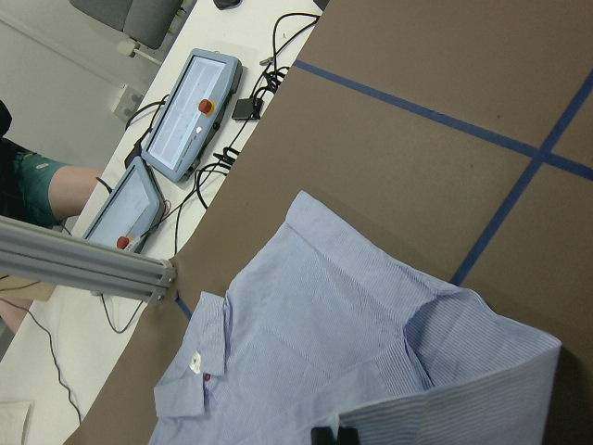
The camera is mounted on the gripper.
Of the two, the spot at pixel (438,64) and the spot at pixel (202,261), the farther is the spot at pixel (202,261).
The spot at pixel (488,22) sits 46.1 cm from the camera.
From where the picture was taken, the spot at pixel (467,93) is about 45.2 cm away.
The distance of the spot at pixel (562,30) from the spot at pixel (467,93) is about 9.9 cm.
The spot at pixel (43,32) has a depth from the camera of 196.3 cm.
